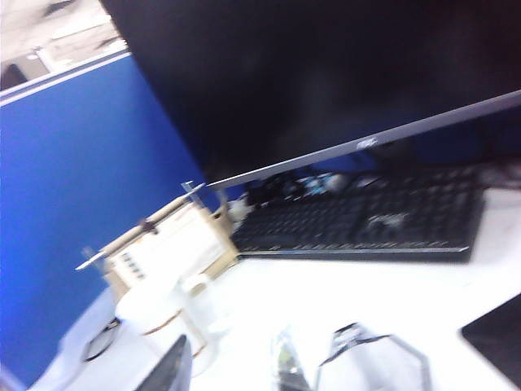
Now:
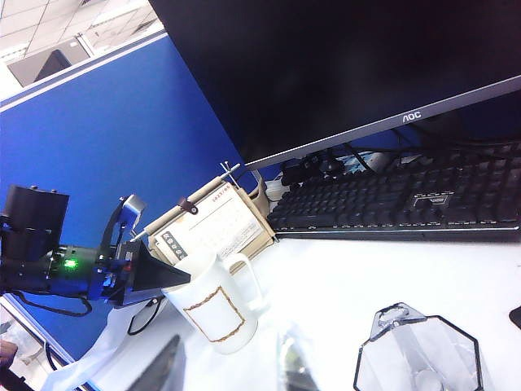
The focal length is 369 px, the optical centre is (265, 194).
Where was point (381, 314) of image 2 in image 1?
[338, 334]
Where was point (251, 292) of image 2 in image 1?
[212, 315]
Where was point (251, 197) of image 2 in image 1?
[213, 217]
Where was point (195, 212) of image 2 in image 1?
[156, 232]
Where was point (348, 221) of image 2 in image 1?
[309, 242]
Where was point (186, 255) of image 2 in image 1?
[145, 276]
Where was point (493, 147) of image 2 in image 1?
[442, 172]
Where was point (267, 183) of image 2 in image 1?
[230, 203]
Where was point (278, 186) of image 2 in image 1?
[241, 207]
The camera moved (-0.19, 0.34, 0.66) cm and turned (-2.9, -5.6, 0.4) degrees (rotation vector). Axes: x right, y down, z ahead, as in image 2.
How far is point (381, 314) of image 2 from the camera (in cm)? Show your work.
Match in image 1: (338, 334)
Lens distortion: small
Corrected for the turn = (338, 334) rotated by (2.9, 5.6, -0.4) degrees = (376, 315)
Parallax in x = 376 − 381 = -5 px, too small to triangulate
Depth ≈ 29.2 cm
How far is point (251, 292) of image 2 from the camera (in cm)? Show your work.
Match in image 1: (212, 315)
Lens distortion: small
Corrected for the turn = (212, 315) rotated by (2.9, 5.6, -0.4) degrees = (250, 294)
Parallax in y = 294 − 292 = 2 px, too small to triangulate
Depth ≈ 59.0 cm
